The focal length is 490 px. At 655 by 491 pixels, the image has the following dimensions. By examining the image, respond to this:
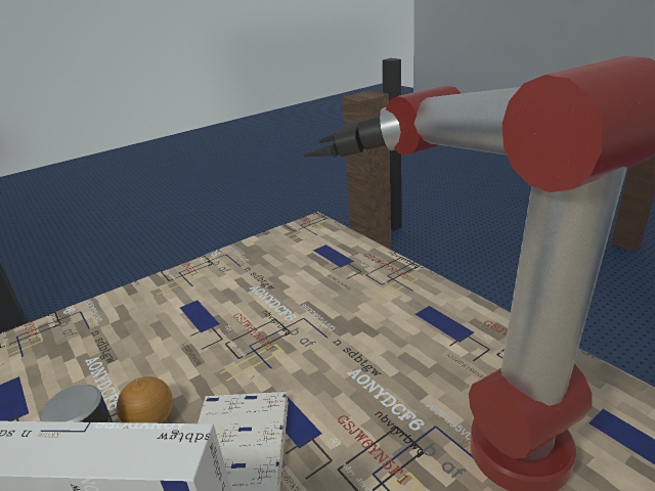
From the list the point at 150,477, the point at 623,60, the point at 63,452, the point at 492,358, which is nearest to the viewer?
the point at 150,477

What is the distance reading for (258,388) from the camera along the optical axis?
0.80m

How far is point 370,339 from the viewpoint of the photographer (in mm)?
882

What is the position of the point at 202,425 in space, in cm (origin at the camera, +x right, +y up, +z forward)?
(-10.0, -14.3, 39.0)

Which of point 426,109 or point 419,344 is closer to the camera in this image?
point 426,109

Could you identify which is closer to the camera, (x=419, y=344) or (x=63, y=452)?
(x=63, y=452)

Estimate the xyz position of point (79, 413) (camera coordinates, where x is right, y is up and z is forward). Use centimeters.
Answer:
(-31.9, -21.7, 63.2)

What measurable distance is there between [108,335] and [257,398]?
38.1 cm

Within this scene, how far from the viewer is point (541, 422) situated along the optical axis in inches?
21.71

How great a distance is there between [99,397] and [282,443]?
0.839ft

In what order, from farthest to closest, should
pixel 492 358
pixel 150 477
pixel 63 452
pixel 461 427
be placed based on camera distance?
1. pixel 492 358
2. pixel 461 427
3. pixel 63 452
4. pixel 150 477

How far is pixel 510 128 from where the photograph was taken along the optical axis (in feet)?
1.44

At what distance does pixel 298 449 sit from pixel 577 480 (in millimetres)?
363

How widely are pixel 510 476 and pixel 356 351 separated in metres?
0.33

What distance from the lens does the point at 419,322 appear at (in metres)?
0.91

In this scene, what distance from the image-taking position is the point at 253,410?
0.73m

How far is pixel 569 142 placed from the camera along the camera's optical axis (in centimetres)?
39.3

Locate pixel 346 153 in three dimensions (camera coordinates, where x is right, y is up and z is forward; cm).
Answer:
(3.4, 16.3, 87.6)

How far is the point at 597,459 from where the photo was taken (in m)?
0.64

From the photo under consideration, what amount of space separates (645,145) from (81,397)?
70.3 centimetres

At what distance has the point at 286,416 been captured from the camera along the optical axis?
2.409ft

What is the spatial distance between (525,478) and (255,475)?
1.096 feet
